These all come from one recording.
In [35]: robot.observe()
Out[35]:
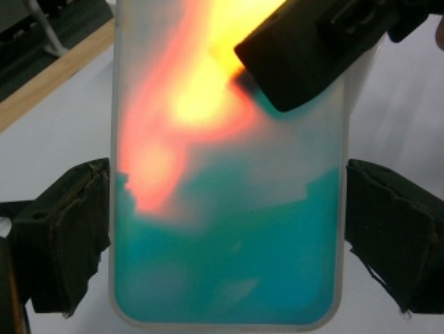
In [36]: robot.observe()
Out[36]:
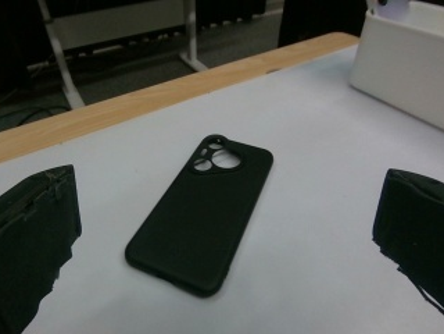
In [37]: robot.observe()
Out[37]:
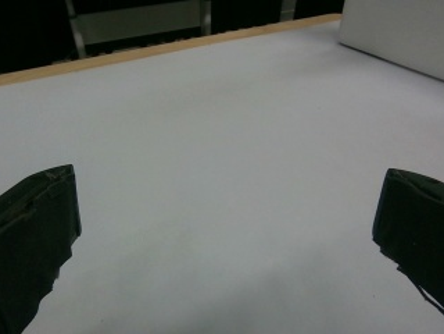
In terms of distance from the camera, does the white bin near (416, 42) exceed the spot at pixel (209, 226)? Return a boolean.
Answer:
True
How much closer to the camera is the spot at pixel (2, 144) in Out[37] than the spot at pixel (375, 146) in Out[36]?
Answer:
8.6 cm.
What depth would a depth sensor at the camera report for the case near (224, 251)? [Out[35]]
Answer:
~8.3 cm.
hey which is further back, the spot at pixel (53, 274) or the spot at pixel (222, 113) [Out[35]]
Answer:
The spot at pixel (222, 113).
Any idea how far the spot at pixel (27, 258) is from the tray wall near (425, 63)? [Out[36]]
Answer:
~40.8 cm.
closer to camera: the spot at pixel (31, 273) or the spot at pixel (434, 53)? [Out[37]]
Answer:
The spot at pixel (31, 273).
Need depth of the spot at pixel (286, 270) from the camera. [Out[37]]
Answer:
~17.5 cm.
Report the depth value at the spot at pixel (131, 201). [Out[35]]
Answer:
~8.1 cm.
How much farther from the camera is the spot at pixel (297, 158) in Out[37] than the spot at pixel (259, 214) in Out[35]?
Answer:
17.1 cm.
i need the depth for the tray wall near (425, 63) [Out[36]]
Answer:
~34.4 cm.
